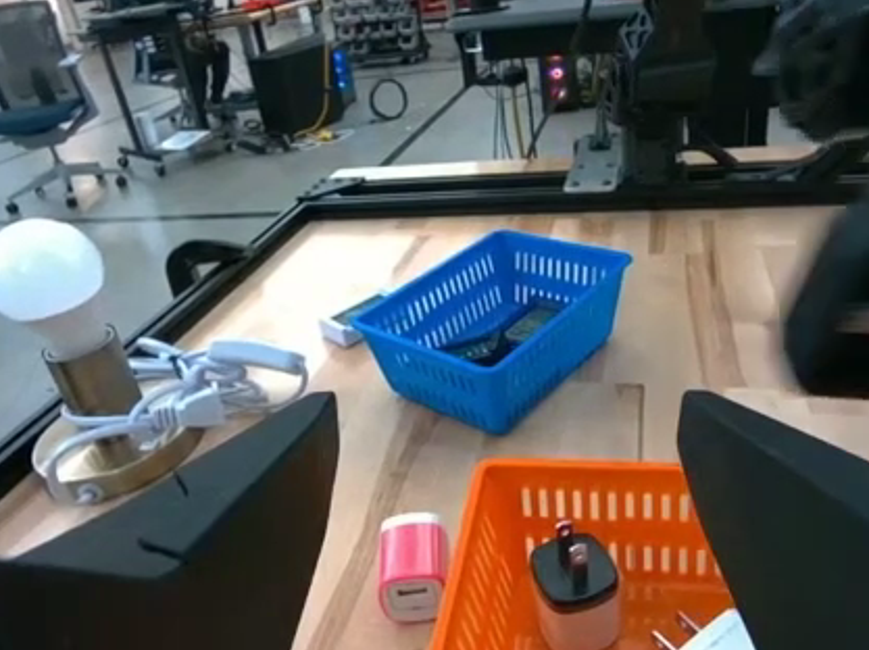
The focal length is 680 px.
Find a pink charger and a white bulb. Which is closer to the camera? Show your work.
Pink charger: pixel (415, 548), depth ≈ 28.2 cm
White bulb: pixel (40, 267), depth ≈ 34.6 cm
Depths: 28.2 < 34.6
Closer: pink charger
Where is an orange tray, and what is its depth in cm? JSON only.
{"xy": [624, 501], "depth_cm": 26.7}
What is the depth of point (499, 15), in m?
1.01
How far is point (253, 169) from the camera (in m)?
4.21
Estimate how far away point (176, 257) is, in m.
0.63
